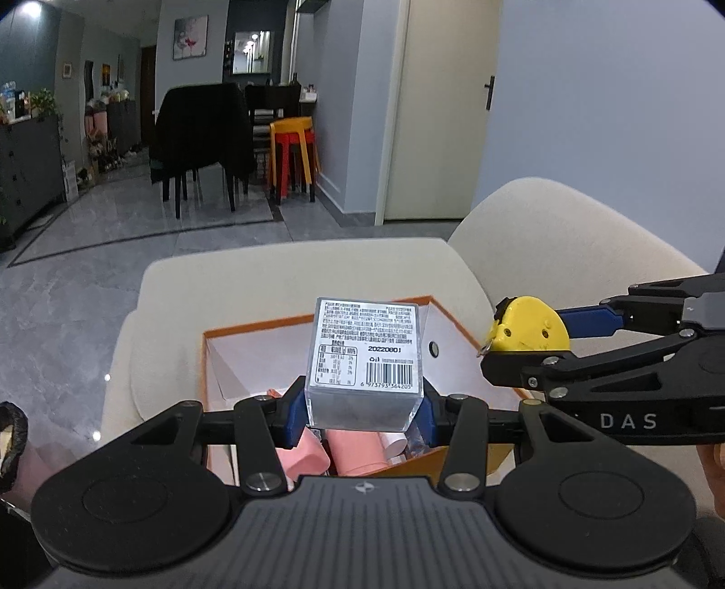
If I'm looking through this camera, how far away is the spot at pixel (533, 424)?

7.9 cm

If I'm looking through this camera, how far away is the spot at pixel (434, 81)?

165.4 cm

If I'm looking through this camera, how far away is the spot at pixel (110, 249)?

147.7 cm

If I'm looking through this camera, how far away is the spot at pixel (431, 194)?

208.9 cm

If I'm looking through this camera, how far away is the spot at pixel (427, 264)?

59.9 cm

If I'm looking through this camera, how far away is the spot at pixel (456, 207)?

220.8 cm

